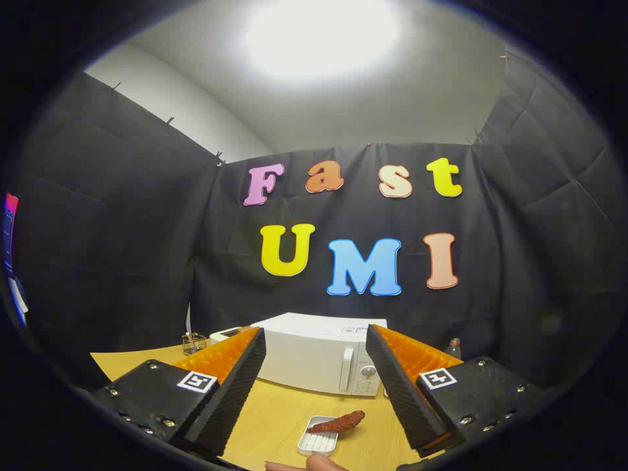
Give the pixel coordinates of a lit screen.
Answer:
(9,229)

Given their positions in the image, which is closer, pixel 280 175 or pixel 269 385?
pixel 269 385

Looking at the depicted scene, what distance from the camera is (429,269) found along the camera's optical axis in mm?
892

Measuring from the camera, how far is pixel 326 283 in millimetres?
997

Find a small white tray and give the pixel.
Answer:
(318,441)

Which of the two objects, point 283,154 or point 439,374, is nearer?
point 439,374

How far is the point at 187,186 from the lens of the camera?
119.9 centimetres

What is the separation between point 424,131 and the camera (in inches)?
84.32

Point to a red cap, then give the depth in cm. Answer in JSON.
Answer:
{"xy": [454, 347], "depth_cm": 41.3}

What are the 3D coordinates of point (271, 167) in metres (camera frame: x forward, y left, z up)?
(1.342, 0.285, 0.517)

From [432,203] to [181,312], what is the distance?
1589mm

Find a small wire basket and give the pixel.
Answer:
[194,343]

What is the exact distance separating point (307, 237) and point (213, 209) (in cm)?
69.5

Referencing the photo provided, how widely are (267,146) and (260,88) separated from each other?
1.122 meters

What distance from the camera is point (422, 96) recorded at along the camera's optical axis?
164.2 cm

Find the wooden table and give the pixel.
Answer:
(279, 418)

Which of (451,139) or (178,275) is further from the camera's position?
(451,139)

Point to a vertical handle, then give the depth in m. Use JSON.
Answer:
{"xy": [346, 370], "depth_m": 0.444}

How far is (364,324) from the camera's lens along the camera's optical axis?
624 millimetres

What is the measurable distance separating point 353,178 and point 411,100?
67.82 inches

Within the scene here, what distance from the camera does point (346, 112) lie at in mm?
2136

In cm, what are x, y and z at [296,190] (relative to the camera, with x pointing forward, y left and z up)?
(123.3, 10.6, 30.3)

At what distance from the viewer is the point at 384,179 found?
3.646 ft
